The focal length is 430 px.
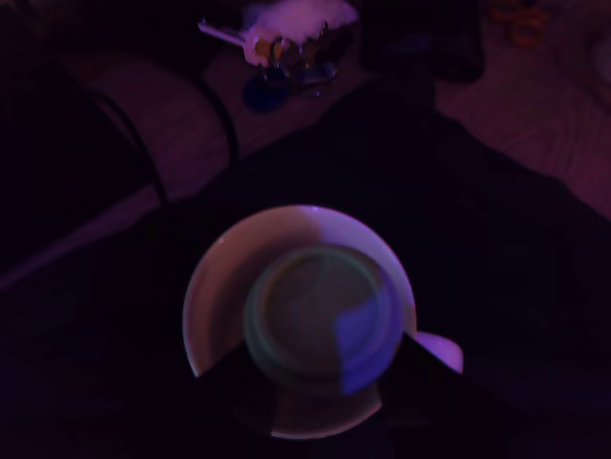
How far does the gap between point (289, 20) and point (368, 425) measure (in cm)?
26.1

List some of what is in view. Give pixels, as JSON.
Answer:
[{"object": "capsule", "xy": [320, 320]}]

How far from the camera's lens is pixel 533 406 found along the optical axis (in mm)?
216

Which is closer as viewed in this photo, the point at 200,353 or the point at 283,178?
the point at 200,353

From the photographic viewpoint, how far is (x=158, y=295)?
0.672 feet

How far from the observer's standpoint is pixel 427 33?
306mm

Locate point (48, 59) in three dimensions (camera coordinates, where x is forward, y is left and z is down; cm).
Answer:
(27.7, 16.7, -11.1)

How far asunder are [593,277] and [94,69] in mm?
335

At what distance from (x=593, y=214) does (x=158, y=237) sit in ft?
0.829

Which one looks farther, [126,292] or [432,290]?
[432,290]

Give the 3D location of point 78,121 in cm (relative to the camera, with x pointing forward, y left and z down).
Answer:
(26.2, 13.9, -6.7)

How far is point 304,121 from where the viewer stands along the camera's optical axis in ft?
0.948

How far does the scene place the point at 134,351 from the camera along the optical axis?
201mm

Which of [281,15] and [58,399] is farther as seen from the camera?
[281,15]

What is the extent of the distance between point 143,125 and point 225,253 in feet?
0.506

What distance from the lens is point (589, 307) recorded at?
24.2 centimetres

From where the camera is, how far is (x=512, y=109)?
31.3 centimetres

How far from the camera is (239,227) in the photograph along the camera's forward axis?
162 mm
